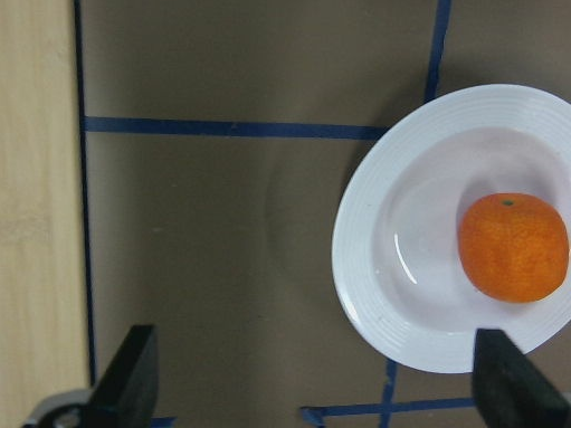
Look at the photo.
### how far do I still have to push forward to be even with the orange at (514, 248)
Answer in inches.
about 7.0 inches

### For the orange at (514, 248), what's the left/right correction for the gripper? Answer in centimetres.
14.5 centimetres right

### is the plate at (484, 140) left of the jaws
nope

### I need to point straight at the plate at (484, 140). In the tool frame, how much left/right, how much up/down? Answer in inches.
5.3 inches right, 1.9 inches up

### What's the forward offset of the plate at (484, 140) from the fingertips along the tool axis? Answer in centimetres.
about 21.0 centimetres

